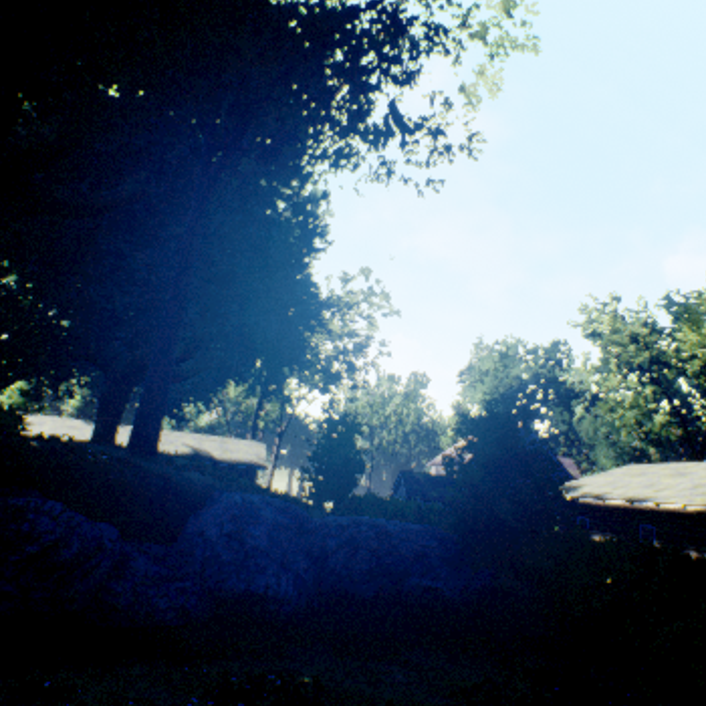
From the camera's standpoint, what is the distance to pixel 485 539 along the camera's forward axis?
1503 cm

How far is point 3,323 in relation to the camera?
37729 millimetres

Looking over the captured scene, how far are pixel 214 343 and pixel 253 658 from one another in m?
40.0

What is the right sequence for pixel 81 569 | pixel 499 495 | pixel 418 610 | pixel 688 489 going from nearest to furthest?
pixel 81 569
pixel 499 495
pixel 418 610
pixel 688 489

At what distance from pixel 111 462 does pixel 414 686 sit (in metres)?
8.41

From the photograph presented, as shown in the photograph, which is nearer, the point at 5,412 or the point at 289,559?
the point at 289,559

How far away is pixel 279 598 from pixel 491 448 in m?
5.50

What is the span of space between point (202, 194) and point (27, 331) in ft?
74.2

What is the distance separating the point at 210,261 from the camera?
36.7 meters

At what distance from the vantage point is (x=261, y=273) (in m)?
38.0

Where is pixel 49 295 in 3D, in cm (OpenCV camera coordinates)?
(-1862, -364, 4124)

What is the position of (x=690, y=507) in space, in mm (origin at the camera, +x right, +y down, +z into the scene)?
(12399, 5644, 23208)

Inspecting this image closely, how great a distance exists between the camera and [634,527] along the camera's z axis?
92.0ft

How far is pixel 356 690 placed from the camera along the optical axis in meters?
10.0

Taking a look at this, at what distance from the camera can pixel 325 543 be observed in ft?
49.1

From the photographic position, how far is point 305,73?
18005mm

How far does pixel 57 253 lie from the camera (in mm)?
36449

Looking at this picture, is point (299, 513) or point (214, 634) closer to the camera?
point (214, 634)

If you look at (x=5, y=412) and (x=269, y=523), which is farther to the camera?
(x=5, y=412)

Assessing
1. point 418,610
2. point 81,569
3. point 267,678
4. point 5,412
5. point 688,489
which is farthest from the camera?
point 688,489

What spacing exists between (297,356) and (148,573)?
114 ft

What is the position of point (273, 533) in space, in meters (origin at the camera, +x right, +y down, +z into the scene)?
(-1.75, 4.03, 15.00)

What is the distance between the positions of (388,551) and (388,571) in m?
0.55
